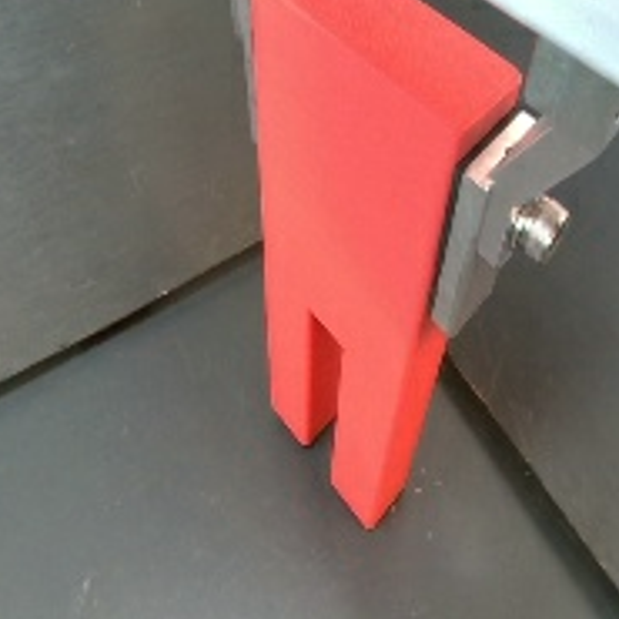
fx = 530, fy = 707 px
Give the depth of the spot at (92, 31) relative to the camera. Roughly is fine.
Answer: Estimated at 26 centimeters.
Given the spot at (115, 352) and the spot at (409, 38), return the one closer to the camera.
Answer: The spot at (409, 38) is in front.
distance camera the spot at (473, 162)
Roughly is fine.
Answer: Maybe 11 centimeters.
Need depth of the spot at (299, 580) from the camera. Roughly is fine.
Answer: 21 centimeters, roughly.
Of the two, the spot at (21, 51) and the spot at (383, 239), which one is farther back?
Answer: The spot at (21, 51), I'd say.
Could you work out the distance between the spot at (92, 31) and the spot at (299, 580)? Roughly is fine.
Answer: My estimate is 21 centimeters.
